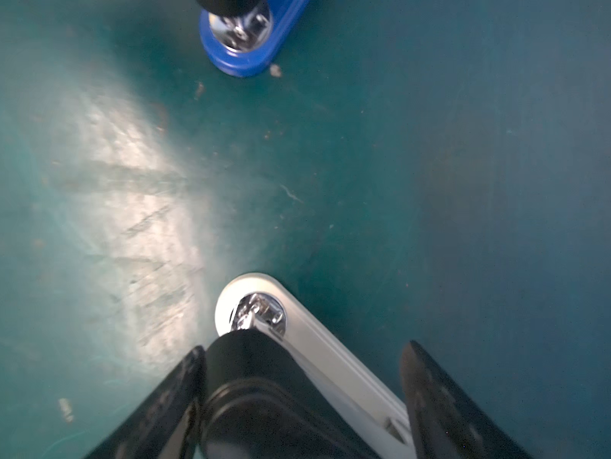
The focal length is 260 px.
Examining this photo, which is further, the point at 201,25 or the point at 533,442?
the point at 533,442

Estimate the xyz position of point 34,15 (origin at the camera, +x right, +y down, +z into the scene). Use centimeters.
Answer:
(-12.8, -9.4, 11.2)

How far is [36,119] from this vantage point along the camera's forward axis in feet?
0.383

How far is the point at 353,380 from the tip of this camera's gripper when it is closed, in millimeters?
53

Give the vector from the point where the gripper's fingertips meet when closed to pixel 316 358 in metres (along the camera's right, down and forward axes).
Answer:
(0.008, 0.016, 0.035)

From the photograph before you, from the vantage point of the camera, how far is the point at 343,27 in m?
0.124

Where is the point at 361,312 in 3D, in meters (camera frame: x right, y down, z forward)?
(0.030, 0.040, 0.140)

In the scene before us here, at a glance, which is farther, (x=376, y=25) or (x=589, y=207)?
(x=589, y=207)

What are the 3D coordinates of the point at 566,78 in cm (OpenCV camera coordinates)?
(14.2, -7.7, 13.7)

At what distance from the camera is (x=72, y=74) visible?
0.380 feet

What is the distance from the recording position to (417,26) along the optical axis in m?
0.127

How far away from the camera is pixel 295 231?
133 millimetres

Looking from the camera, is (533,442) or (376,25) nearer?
(376,25)

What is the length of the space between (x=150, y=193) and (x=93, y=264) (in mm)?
43

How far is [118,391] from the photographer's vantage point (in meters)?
0.134

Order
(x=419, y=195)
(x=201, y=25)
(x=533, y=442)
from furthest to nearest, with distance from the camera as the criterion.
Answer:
1. (x=533, y=442)
2. (x=419, y=195)
3. (x=201, y=25)

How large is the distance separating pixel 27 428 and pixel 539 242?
28.0 cm

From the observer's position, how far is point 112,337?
13.1 cm

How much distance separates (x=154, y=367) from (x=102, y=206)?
80mm

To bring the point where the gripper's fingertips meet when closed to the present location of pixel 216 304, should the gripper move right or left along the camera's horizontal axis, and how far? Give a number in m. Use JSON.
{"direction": "left", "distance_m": 0.042}

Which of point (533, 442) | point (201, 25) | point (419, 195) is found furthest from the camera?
point (533, 442)

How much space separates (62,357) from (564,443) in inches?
10.81

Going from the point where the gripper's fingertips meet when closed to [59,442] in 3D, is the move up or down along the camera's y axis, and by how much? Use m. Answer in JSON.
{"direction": "down", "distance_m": 0.055}

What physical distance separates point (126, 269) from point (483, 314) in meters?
0.189

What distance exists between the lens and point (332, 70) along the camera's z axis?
126 millimetres

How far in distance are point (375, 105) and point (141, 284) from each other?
14.6 cm

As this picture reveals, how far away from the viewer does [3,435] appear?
0.131 meters
